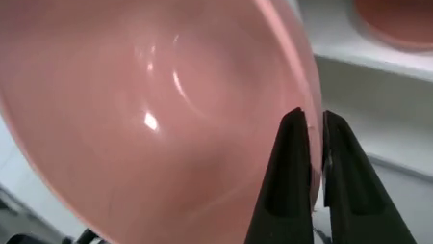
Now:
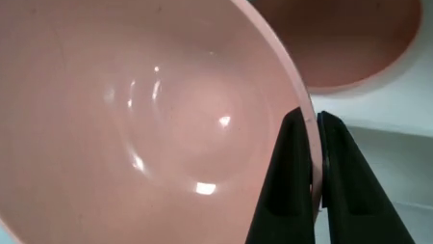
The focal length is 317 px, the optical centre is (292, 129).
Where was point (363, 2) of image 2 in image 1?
out of view
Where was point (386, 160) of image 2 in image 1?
out of view
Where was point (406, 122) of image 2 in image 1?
out of view
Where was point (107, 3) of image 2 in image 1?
out of view
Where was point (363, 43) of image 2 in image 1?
out of view
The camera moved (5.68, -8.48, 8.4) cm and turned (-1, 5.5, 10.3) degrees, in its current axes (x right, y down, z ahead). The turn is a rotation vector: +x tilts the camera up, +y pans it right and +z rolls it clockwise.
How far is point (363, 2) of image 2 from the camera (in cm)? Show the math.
Same point in image 1: out of view, so can't triangulate
Depth ≈ 31.7 cm
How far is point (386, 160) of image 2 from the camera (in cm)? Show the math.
Same point in image 1: out of view, so can't triangulate
Depth ≈ 53.6 cm
